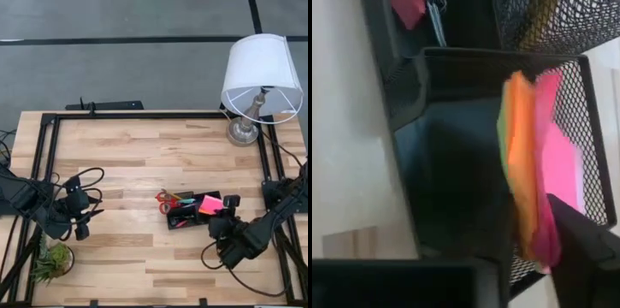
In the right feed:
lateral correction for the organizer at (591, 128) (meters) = 0.041 to the right
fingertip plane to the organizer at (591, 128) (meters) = 0.060
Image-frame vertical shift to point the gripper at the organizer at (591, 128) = up
